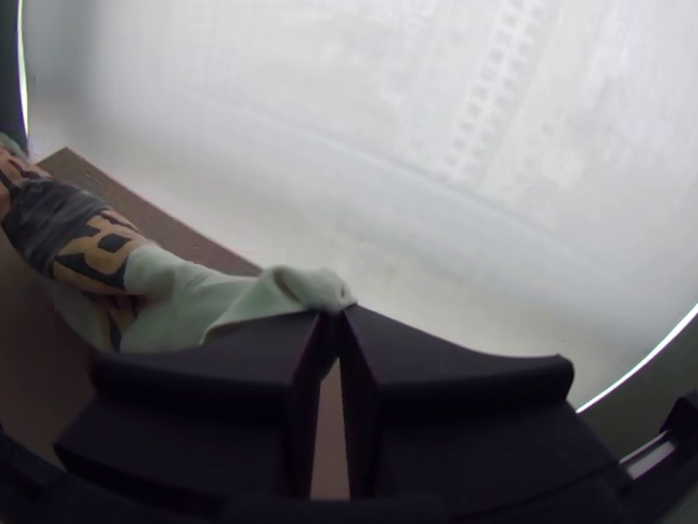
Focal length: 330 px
<question>Which one's nearer, pixel 416,23 or pixel 406,246?</question>
<answer>Pixel 416,23</answer>
<question>I need the actual distance from pixel 341,412 to pixel 571,144, not the on-screen one.</question>
<answer>~0.500 m</answer>
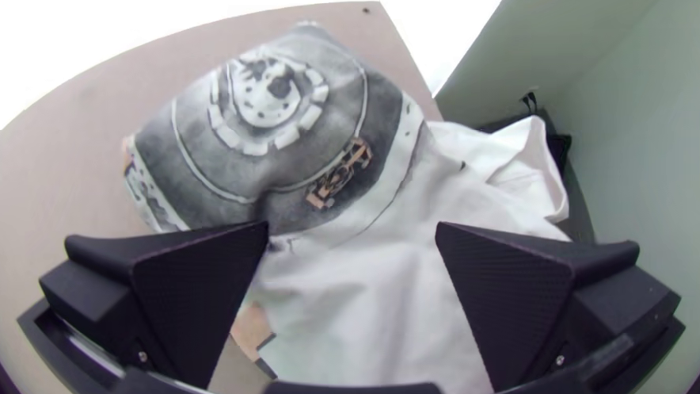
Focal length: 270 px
<question>Which one's nearer, pixel 169,79 or the black plug seen at 530,101?</question>
<answer>Pixel 169,79</answer>
<question>I need the actual distance from the black plug seen at 530,101 to pixel 466,51, not the on-screen one.</question>
<answer>~0.680 m</answer>
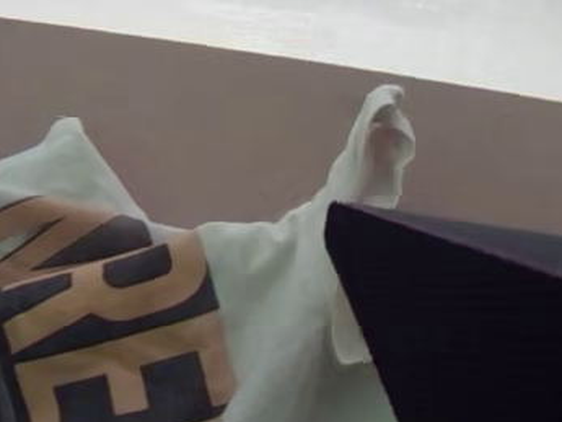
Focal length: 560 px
<question>Which one's nearer, pixel 222,354 or pixel 442,142?</question>
<answer>Pixel 222,354</answer>
<question>I need the actual distance from pixel 263,211 to pixel 269,375, not the on-screen one.</question>
<answer>~0.130 m</answer>
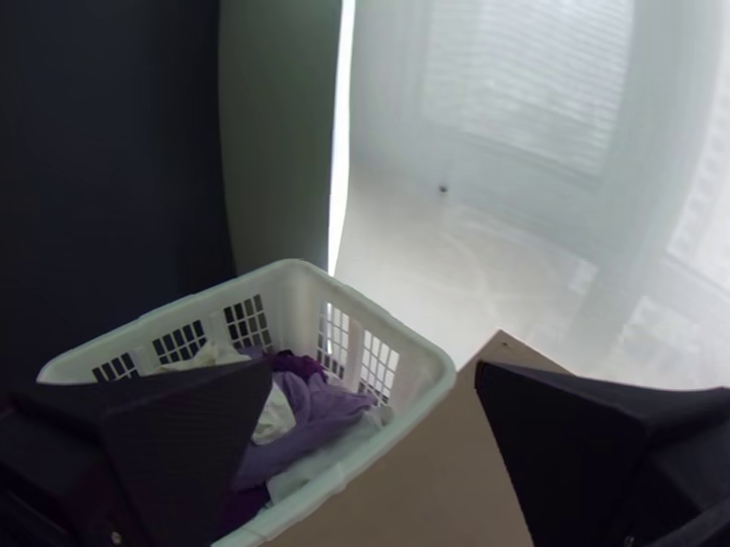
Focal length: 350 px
<question>Which one's nearer, the white basket seen at 293,294 or pixel 163,217?</question>
<answer>The white basket seen at 293,294</answer>
<question>I need the actual distance from pixel 529,464 to pixel 445,371, not the on-screen one.</question>
<answer>~0.384 m</answer>
